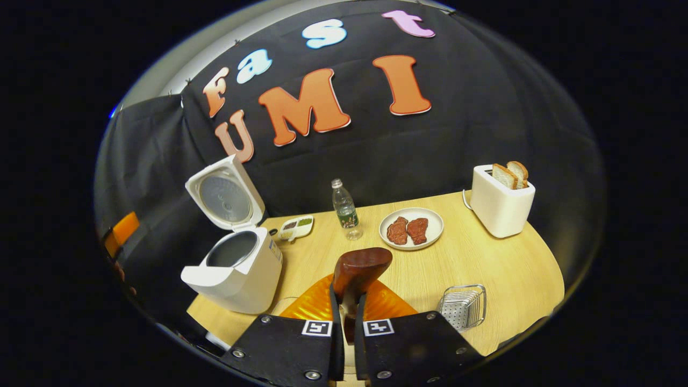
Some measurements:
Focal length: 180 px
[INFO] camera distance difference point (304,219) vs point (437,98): 0.304 meters
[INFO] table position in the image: (484,263)
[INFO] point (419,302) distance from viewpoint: 0.267 meters
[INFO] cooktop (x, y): no cooktop visible
